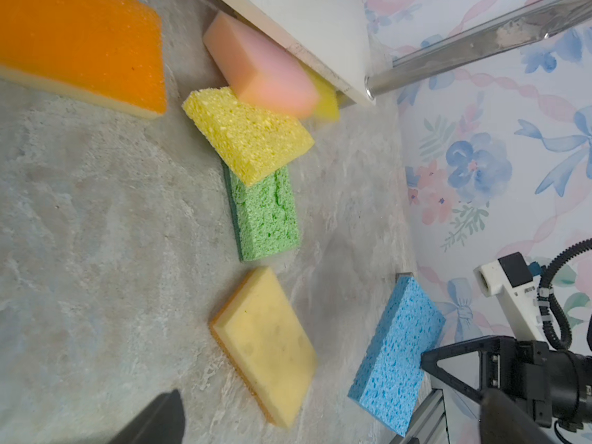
For someone opposite the camera, to bring the pink sponge at (267, 79) closer to the blue sponge at (389, 376), should I say move it to your right or left?
A. left
B. right
-> A.
Passing an item from the spot of the tan-yellow sponge at (257, 138) to the spot of the blue sponge at (389, 376), which image direction does it move: left or right?
A. right
B. left
-> A.
